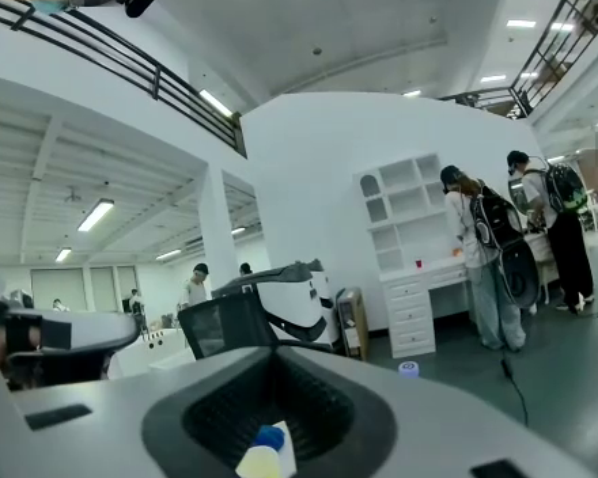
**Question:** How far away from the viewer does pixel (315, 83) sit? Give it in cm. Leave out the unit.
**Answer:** 507.2

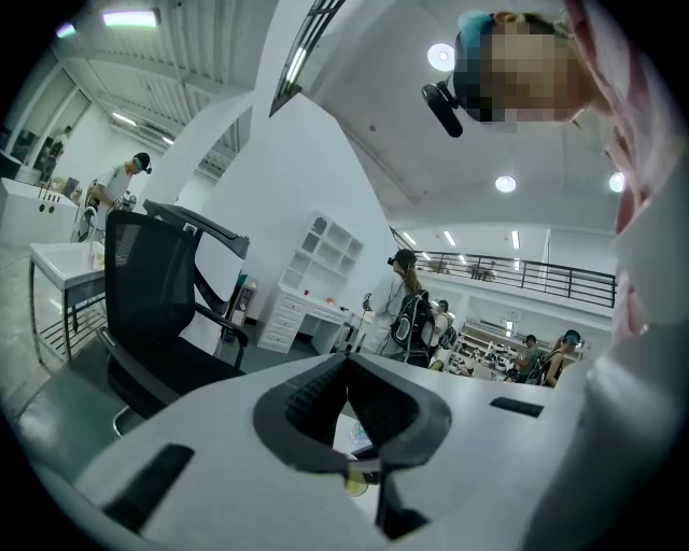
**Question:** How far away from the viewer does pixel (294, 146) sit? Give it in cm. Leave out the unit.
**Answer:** 193.2

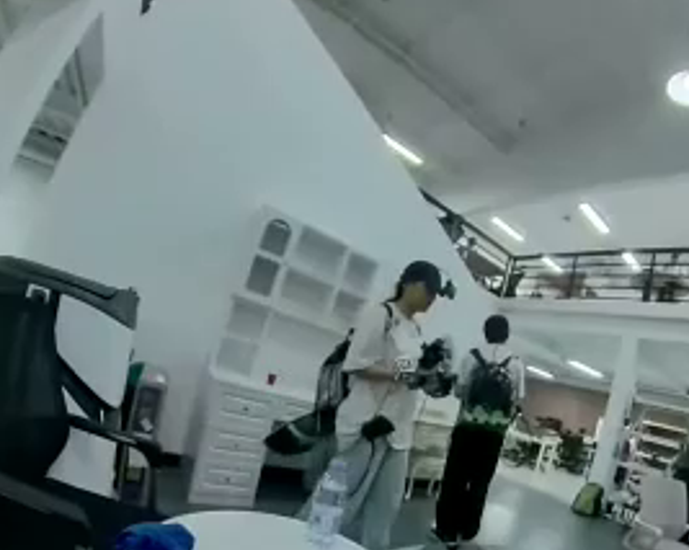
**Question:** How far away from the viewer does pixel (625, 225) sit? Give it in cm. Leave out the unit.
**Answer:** 633.5

